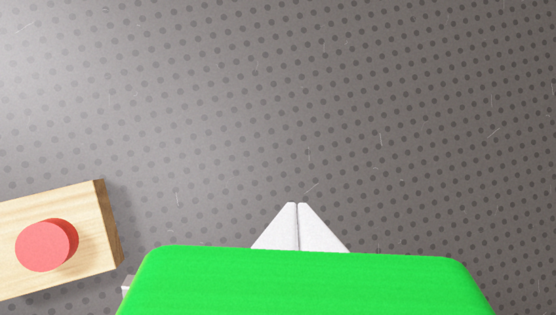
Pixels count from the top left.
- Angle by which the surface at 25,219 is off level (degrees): 0
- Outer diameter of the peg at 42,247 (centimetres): 2.9
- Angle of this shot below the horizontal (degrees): 81
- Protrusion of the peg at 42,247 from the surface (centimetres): 1.6
